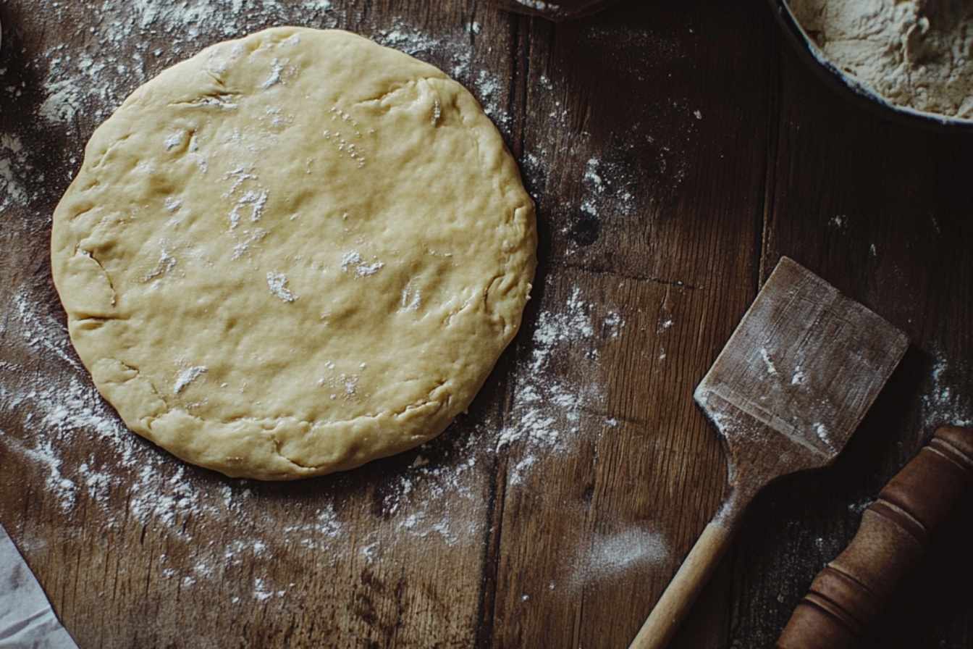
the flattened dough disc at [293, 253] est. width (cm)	25
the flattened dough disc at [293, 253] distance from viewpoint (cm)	61
